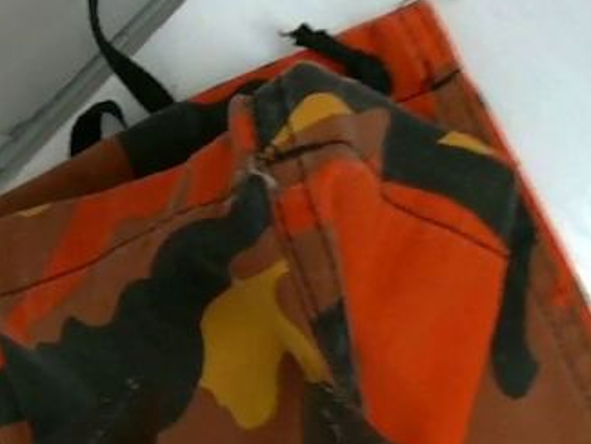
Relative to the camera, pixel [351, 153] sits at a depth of 6.3in.
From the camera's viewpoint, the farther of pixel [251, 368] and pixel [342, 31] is pixel [342, 31].
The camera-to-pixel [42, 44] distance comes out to 8.9in.
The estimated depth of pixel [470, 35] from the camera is 8.0in.
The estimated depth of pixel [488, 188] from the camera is 7.4in.
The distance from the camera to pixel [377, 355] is 6.6in.
